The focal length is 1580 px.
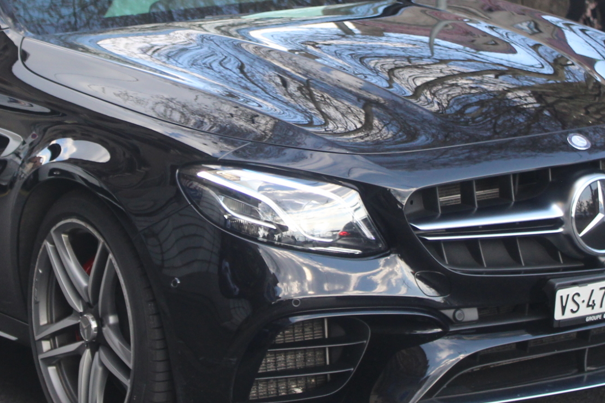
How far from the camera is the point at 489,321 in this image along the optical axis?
12.5 ft

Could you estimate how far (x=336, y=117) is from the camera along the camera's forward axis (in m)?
3.90

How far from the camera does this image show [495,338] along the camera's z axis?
3.80 metres

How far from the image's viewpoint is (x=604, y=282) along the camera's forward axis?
12.7 feet

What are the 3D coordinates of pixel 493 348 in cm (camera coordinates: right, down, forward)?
(45, 35, 379)

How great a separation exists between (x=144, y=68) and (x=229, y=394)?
3.14 ft

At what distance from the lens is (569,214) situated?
12.5 feet

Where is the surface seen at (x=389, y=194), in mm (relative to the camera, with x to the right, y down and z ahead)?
(200, -16, 3679)

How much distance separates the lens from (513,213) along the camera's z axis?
3.80 m

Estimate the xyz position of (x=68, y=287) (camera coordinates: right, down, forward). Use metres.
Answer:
(-0.62, 0.23, 4.19)

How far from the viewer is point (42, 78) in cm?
432

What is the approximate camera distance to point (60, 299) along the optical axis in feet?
14.0

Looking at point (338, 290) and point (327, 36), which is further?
point (327, 36)

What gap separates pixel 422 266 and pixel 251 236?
406 mm

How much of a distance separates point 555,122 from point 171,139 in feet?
3.14

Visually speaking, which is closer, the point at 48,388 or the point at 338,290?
the point at 338,290

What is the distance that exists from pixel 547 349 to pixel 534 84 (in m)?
0.72

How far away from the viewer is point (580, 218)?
3.84m

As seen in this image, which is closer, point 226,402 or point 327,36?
point 226,402

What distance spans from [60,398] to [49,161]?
669mm

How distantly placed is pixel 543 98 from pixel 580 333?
610 mm
